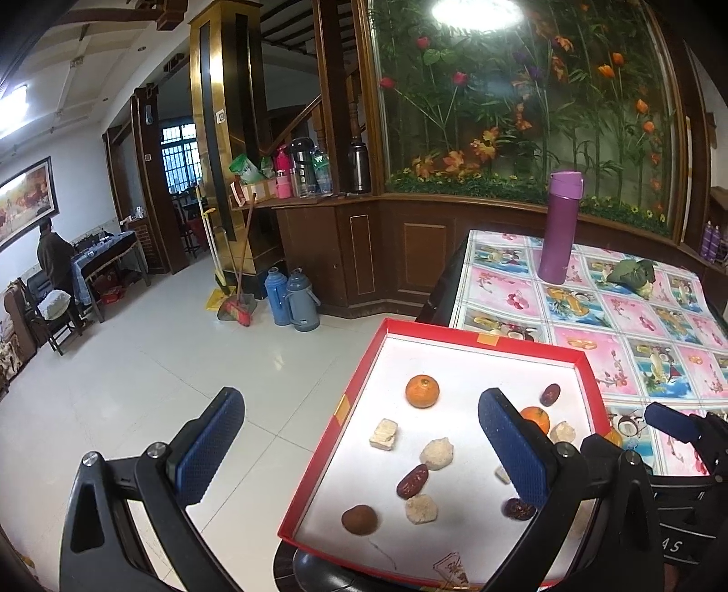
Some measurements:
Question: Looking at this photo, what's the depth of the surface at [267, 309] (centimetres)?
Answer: Approximately 200.1 cm.

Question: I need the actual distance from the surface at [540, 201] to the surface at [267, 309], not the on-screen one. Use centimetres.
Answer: Approximately 190.4 cm.

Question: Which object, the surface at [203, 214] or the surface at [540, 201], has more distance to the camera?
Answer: The surface at [203, 214].

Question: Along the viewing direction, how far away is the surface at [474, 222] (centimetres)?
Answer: Approximately 129.3 cm.

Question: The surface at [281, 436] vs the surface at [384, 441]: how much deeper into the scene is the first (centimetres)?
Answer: Approximately 88.9 cm.

